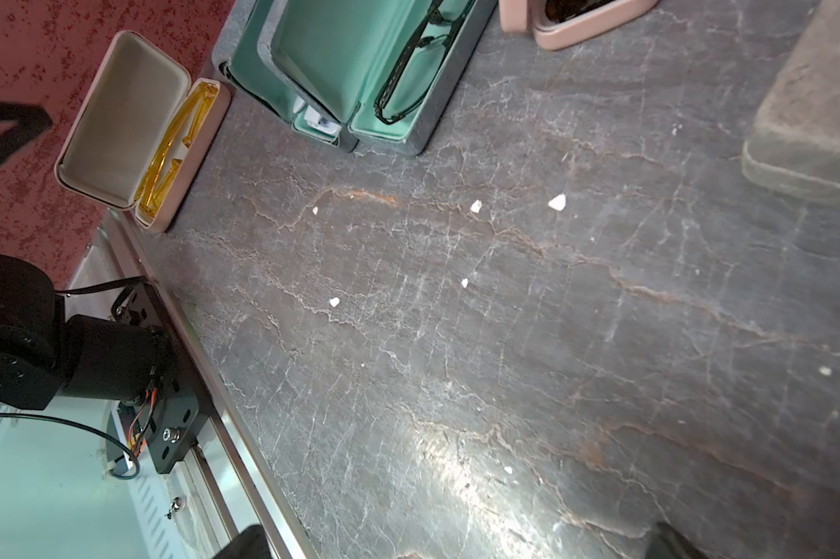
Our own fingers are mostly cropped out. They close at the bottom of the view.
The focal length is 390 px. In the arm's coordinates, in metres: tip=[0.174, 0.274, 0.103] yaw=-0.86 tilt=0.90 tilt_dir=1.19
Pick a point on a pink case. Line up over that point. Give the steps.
Pink case: pixel (578, 25)
Going straight down, the gripper lands at: (561, 512)
Gap right in the image ≈ 0.033 m
Gap up in the image ≈ 0.227 m
Image right, in the arm's axes = (cos(yaw), sin(yaw)) = (cos(-0.86), sin(-0.86)) = (0.652, -0.758)
Image up, in the arm's axes = (-sin(yaw), cos(yaw)) = (0.758, 0.652)
Move = gap right × image right + gap up × image up = 0.033 × (0.652, -0.758) + 0.227 × (0.758, 0.652) = (0.194, 0.123) m
New position = tip + move = (0.174, 0.274) + (0.194, 0.123) = (0.368, 0.397) m
Length of the move = √(0.194² + 0.123²) = 0.230 m
Lined up to begin with (within 0.02 m)? 0.230 ≥ 0.02, so no
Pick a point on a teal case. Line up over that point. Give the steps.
Teal case: pixel (313, 46)
Going straight down, the gripper lands at: (561, 512)
Gap right in the image ≈ -0.117 m
Gap up in the image ≈ 0.250 m
Image right, in the arm's axes = (cos(yaw), sin(yaw)) = (cos(-0.86), sin(-0.86)) = (0.652, -0.758)
Image up, in the arm's axes = (-sin(yaw), cos(yaw)) = (0.758, 0.652)
Move = gap right × image right + gap up × image up = -0.117 × (0.652, -0.758) + 0.250 × (0.758, 0.652) = (0.113, 0.252) m
New position = tip + move = (0.174, 0.274) + (0.113, 0.252) = (0.287, 0.526) m
Length of the move = √(0.113² + 0.252²) = 0.276 m
Lined up to begin with (within 0.02 m)? 0.276 ≥ 0.02, so no
